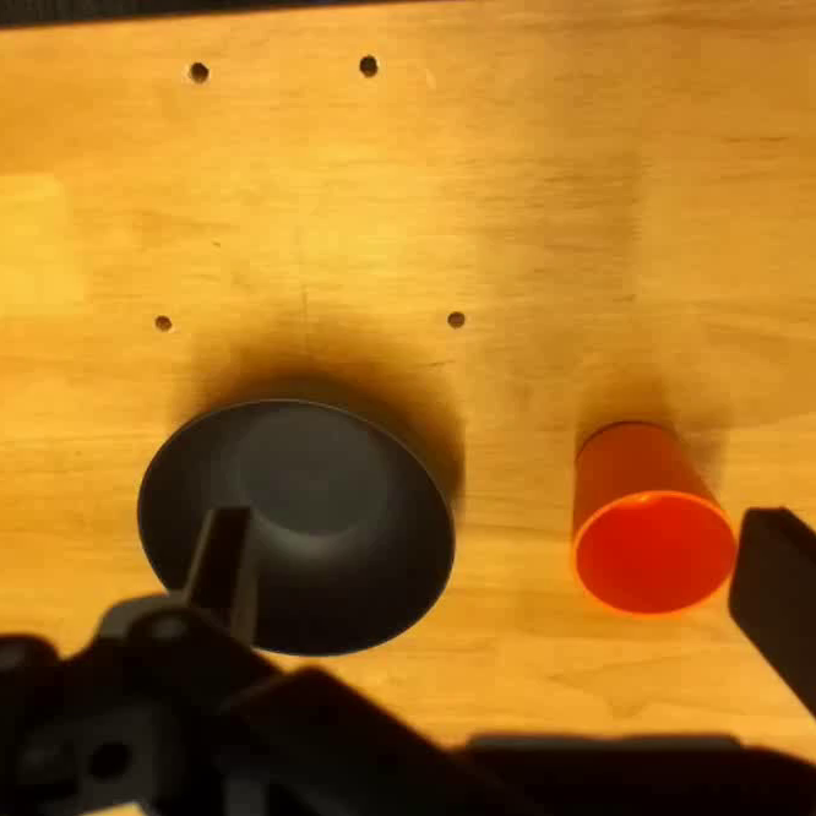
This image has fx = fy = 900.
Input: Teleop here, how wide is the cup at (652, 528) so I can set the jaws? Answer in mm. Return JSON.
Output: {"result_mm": 76}
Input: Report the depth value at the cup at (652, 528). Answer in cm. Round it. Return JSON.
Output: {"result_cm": 48}
